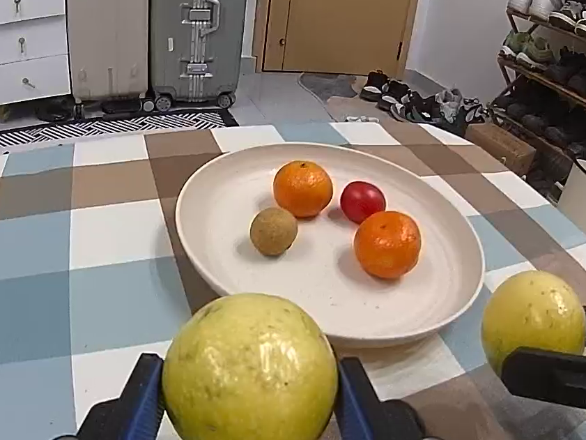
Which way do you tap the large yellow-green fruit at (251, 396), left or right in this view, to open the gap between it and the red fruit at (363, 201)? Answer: Left.
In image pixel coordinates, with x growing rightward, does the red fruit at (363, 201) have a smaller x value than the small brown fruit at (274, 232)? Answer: No.
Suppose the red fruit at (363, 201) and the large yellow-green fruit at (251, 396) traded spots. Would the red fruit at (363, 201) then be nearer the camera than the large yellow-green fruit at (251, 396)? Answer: Yes.
